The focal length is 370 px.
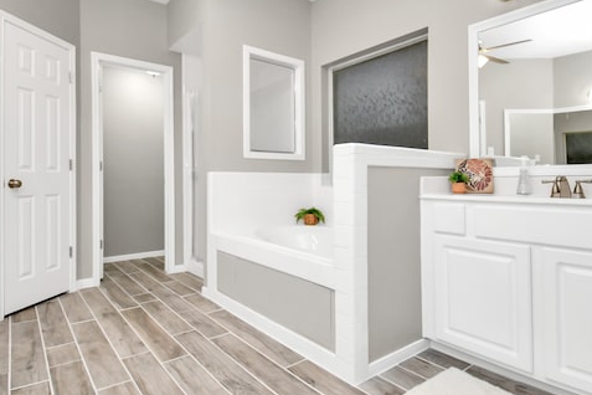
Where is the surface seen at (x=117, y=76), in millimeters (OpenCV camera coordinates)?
(-2187, -1490, 4502)

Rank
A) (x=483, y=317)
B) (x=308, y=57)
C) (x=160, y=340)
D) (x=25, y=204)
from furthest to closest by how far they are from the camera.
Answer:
1. (x=308, y=57)
2. (x=25, y=204)
3. (x=160, y=340)
4. (x=483, y=317)

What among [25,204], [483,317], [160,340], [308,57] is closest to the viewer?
[483,317]

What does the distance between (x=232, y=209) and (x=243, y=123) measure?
752 millimetres

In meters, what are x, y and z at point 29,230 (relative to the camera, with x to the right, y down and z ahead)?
(-2.07, 0.25, 2.94)

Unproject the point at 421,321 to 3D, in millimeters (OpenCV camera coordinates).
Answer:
(734, 717, 2150)

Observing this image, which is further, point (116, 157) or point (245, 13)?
point (116, 157)

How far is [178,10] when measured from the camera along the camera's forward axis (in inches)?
140

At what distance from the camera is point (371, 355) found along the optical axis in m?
1.89

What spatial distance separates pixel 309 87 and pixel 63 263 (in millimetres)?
2752

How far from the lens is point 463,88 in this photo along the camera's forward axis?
2357 mm

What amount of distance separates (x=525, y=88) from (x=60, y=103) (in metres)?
3.53

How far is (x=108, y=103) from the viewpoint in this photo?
4.45 metres

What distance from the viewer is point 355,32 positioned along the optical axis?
313 cm

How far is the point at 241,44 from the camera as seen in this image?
3159 mm

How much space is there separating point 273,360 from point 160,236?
3.29 metres

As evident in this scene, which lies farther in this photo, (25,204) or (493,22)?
(25,204)

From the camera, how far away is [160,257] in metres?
4.78

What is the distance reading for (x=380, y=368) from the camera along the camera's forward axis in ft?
6.27

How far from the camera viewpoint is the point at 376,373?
6.20 feet

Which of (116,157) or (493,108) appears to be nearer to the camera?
(493,108)

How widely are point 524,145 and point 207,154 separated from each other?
7.49ft

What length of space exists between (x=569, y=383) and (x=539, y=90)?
1490 mm
